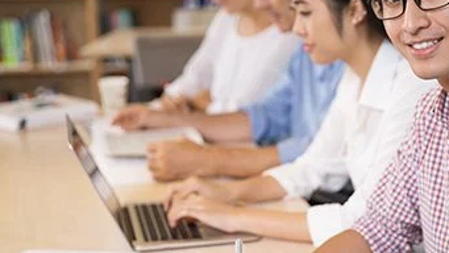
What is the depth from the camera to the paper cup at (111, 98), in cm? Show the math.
Edges: (112, 75), (112, 116)
True size parallel to the image plane ≈ 12.1 cm
Size in the image = 116 - 75 = 41 px
Focal length ≈ 940 px
Depth = focal length × true size / size in the image = 940 × 12.1 / 41 = 277.4 cm
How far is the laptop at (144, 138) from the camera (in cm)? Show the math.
Edges: (105, 142), (203, 142)
True size parallel to the image plane ≈ 25.7 cm
Size in the image = 203 - 105 = 98 px
Depth = focal length × true size / size in the image = 940 × 25.7 / 98 = 246.5 cm
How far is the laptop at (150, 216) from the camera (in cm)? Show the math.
Edges: (65, 115), (260, 238)
True size parallel to the image plane ≈ 40.7 cm
Size in the image = √((260 - 65)² + (238 - 115)²) = 231 px
Depth = focal length × true size / size in the image = 940 × 40.7 / 231 = 165.6 cm
